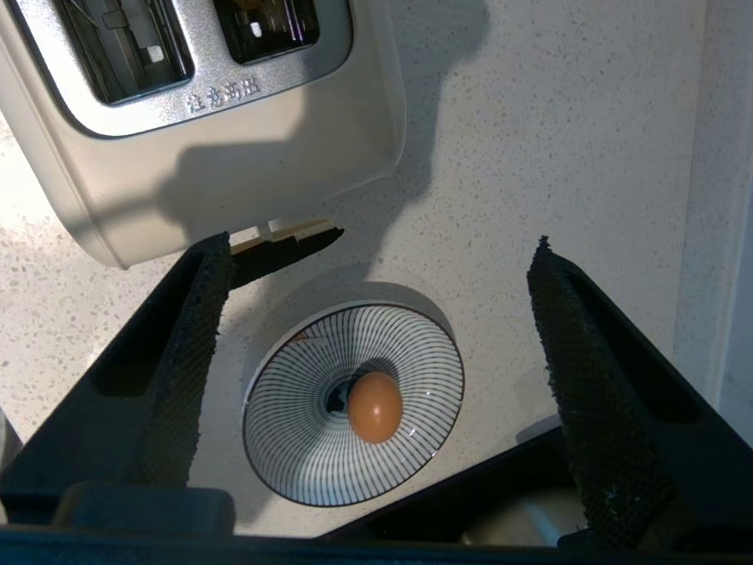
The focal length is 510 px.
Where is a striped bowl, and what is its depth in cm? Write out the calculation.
Pixel: (329, 469)
Opposite edges: (263, 480), (439, 326)
Size in the image = sqrt((439 - 263)**2 + (480 - 326)**2) = 234 px
Real size ~ 17.8 cm
Distance = focal length * real size / size in the image = 510 * 17.8 / 234 = 38.8 cm
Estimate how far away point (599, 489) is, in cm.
8.8
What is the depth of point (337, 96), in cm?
16.9
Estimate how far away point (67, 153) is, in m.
0.149
